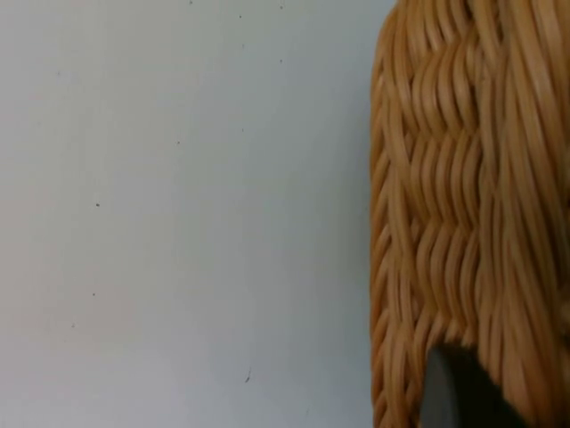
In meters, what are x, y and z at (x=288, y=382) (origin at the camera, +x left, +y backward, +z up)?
(0.000, -0.268, -0.078)

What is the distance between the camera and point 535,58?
100mm

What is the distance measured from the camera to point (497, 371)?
0.346ft

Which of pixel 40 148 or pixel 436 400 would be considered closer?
pixel 436 400

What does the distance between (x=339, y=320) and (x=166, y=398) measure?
0.102 metres

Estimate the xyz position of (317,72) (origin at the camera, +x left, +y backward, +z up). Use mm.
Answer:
(-14, -271, 75)

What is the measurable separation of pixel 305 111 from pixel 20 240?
0.461ft

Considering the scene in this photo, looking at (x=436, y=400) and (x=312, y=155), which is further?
(x=312, y=155)

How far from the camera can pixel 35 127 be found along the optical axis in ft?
0.639

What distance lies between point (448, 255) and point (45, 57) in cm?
15.5

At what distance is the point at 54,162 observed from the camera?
0.653 feet

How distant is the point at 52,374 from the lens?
20.1 centimetres

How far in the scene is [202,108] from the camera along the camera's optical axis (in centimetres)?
23.3

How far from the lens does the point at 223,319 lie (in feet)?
0.801

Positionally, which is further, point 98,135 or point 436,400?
point 98,135

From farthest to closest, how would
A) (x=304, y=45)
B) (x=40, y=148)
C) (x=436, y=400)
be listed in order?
(x=304, y=45) > (x=40, y=148) > (x=436, y=400)

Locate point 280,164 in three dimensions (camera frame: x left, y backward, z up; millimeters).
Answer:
(4, -260, 28)

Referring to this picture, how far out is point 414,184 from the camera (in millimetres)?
145

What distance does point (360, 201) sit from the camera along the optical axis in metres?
0.292

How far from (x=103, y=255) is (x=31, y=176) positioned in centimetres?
3.9

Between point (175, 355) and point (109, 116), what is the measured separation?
10.1 cm

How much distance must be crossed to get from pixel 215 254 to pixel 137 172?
0.163 ft

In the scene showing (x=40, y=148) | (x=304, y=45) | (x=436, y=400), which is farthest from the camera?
(x=304, y=45)
